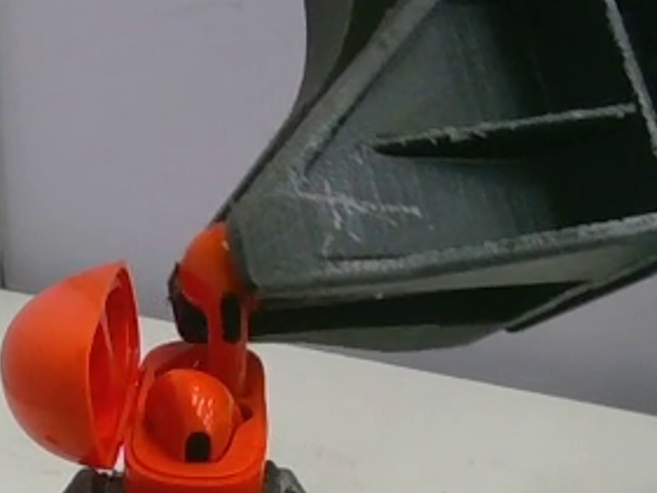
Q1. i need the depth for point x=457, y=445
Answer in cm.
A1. 68.0

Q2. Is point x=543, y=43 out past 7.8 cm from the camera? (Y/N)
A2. Y.

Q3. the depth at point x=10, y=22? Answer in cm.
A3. 90.4

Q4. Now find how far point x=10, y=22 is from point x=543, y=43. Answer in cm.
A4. 82.2

